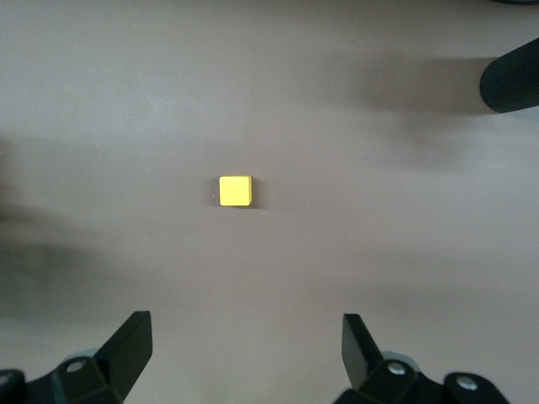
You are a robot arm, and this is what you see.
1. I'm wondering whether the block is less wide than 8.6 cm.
yes
